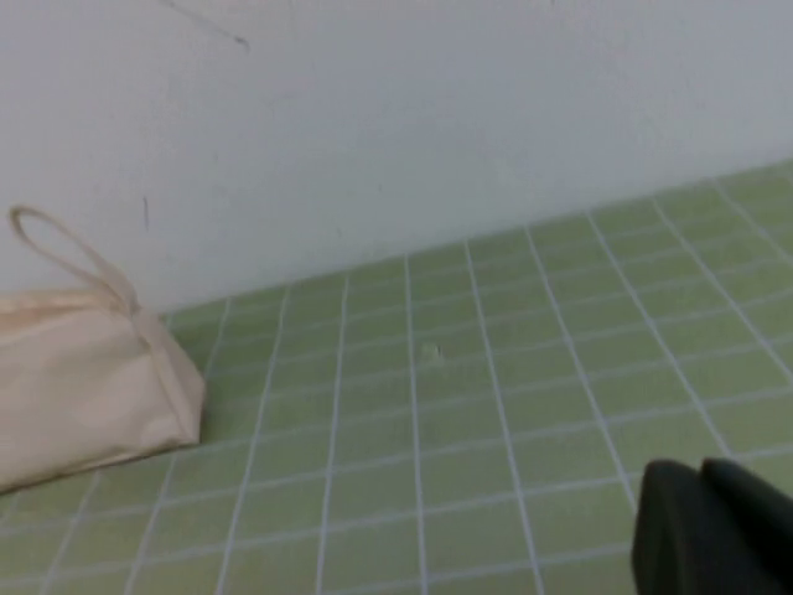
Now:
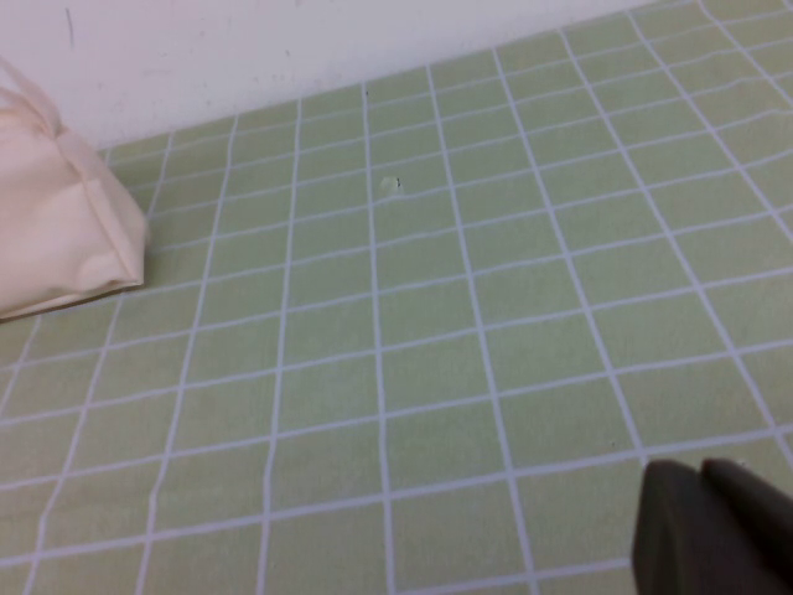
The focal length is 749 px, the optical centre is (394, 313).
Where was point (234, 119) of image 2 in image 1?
[288, 287]
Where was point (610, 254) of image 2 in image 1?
[643, 423]
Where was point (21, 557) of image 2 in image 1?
out of view
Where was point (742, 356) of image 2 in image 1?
hidden
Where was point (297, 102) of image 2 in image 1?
[345, 272]
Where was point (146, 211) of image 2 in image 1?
[203, 371]
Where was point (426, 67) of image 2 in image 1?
[464, 242]
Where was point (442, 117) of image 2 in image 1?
[480, 288]
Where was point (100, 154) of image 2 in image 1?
[163, 318]
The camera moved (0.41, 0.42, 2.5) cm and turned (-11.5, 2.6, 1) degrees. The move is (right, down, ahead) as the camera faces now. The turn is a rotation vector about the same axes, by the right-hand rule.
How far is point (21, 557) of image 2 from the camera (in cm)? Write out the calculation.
Same point in image 1: out of view, so can't triangulate
Depth ≈ 30.7 cm
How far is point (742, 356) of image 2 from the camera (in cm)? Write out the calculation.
Same point in image 1: hidden, so can't triangulate
Depth ≈ 30.3 cm
